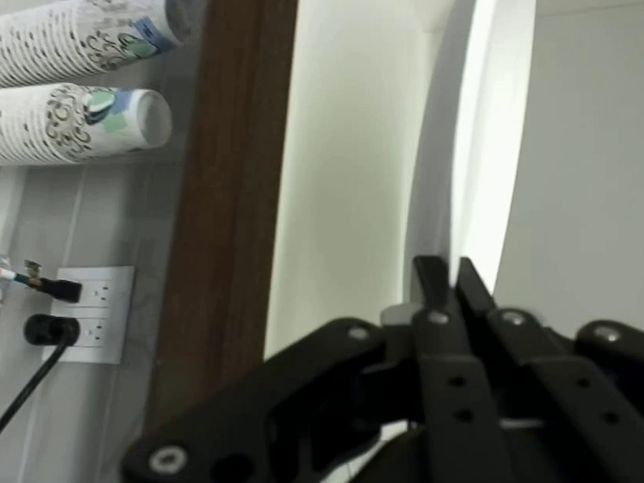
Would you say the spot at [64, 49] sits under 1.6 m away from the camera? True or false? True.
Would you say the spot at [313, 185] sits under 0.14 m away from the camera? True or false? False.
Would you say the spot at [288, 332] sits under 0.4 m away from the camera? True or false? True.
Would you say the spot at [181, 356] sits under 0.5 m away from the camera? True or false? True.
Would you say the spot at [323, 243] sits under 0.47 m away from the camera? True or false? True.
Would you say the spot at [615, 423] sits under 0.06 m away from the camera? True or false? False.
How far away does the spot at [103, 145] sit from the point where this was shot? 0.614 m.
